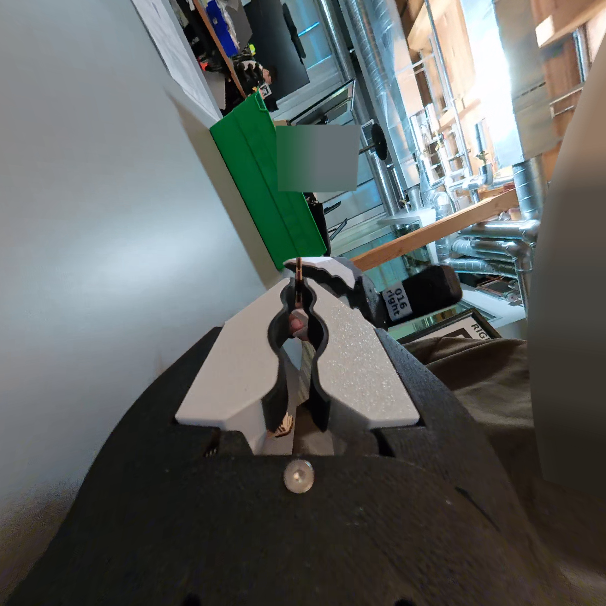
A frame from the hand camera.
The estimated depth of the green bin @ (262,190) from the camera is 45 cm.
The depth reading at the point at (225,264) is 26 cm.
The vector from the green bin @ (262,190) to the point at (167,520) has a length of 47 cm.
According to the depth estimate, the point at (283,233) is 47 cm from the camera.
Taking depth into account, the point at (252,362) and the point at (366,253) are 300 cm apart.
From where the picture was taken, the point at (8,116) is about 11 cm away.
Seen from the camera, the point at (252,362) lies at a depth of 8 cm.
